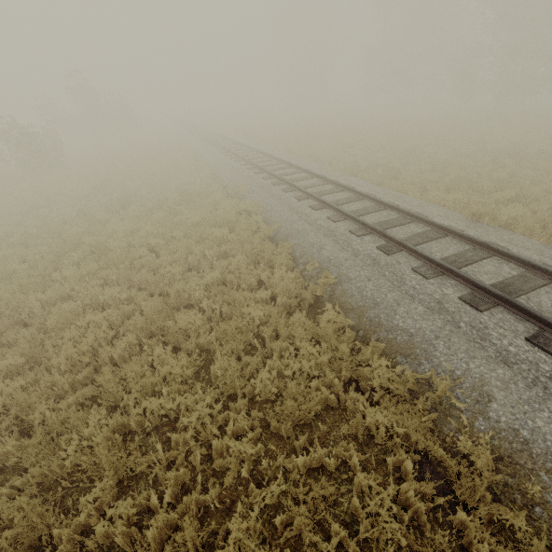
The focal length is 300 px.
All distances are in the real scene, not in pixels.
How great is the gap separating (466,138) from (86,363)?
80.9ft

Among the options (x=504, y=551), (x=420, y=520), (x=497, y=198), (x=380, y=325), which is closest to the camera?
(x=504, y=551)

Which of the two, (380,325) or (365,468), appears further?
(380,325)

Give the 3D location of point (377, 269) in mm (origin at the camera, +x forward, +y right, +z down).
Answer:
(7029, 2399, -147)

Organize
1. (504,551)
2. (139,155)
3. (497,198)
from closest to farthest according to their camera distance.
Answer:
(504,551) < (497,198) < (139,155)

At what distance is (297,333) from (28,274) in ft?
27.5

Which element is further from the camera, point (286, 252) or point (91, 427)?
point (286, 252)

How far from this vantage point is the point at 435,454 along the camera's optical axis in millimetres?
3955

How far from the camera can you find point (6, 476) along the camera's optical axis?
4367mm

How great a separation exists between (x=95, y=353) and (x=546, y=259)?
9.91 m

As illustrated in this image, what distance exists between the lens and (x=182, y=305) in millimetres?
7437

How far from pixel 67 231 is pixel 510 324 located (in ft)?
45.7

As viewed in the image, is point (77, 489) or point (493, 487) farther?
point (77, 489)

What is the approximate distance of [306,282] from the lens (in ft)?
24.4

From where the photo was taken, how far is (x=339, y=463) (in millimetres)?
4111

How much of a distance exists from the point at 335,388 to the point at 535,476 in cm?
251

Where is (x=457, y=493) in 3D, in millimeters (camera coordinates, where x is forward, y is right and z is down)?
(3377, 2049, 2454)

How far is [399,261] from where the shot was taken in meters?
7.03

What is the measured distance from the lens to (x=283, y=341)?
5.93 metres

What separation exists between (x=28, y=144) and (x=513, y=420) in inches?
1096

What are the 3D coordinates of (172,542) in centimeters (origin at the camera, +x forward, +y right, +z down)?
(343, -116, 301)

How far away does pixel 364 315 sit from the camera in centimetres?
596
